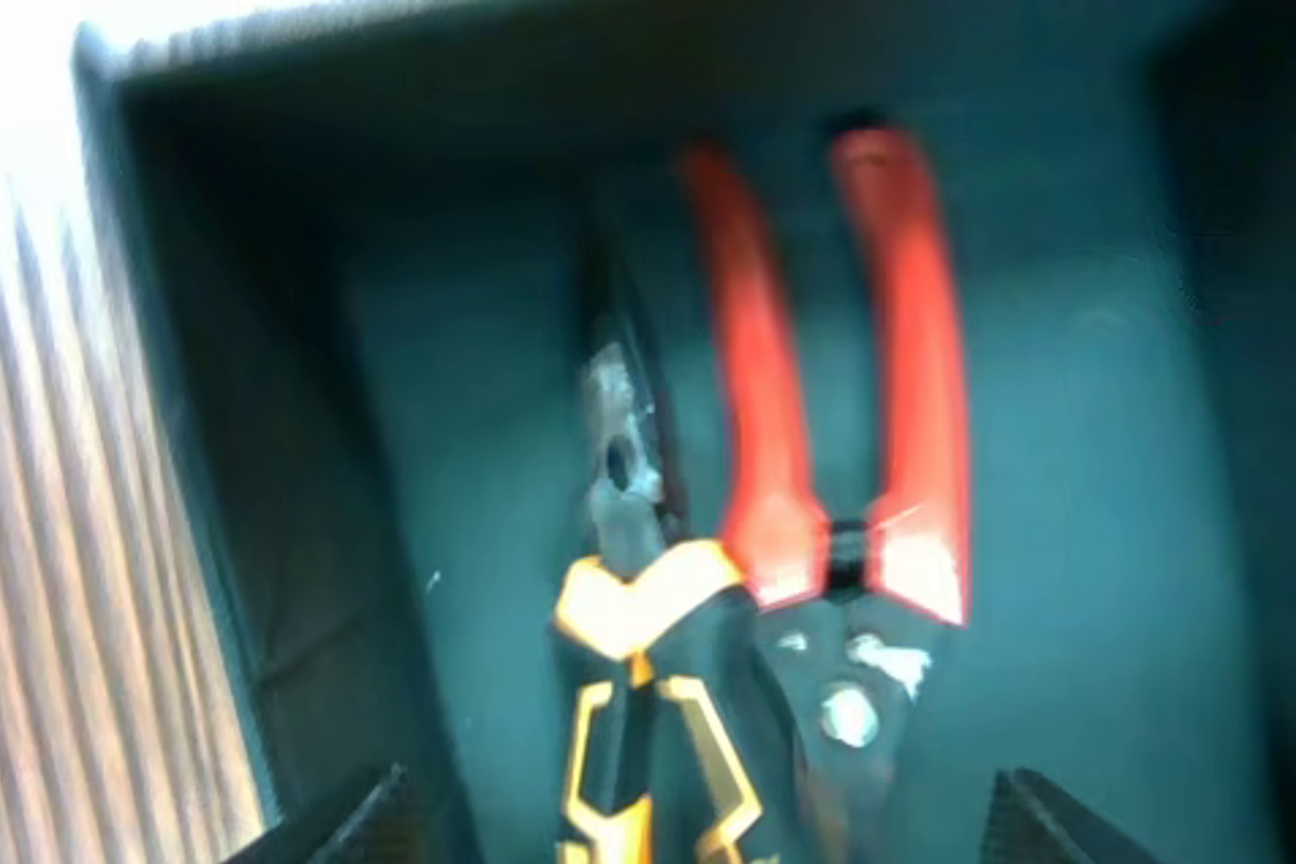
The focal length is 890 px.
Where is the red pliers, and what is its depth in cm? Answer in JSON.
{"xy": [859, 582], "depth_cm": 17.5}
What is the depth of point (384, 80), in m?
0.12
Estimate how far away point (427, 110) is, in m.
0.13
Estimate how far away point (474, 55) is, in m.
0.12
